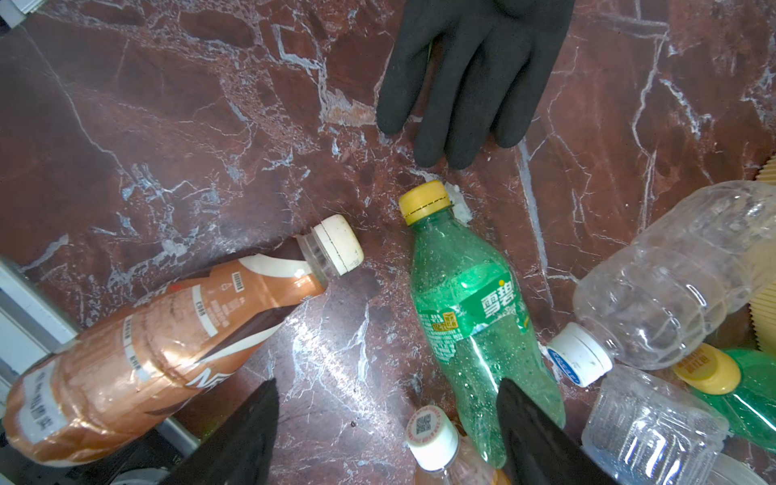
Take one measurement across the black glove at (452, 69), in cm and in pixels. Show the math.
Real size: about 9.6 cm
Edges: (392, 52), (541, 96)
Size in pixels = sqrt((541 - 392)^2 + (96 - 52)^2) = 155 px
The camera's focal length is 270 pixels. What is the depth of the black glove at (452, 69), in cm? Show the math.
Depth = focal length * real size / size in pixels = 270 * 9.6 / 155 = 16.7 cm
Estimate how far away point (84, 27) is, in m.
0.149
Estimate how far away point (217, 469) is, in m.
0.062
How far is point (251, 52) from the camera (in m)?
0.161
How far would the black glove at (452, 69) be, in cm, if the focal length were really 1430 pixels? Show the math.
Depth = focal length * real size / size in pixels = 1430 * 9.6 / 155 = 88.6 cm
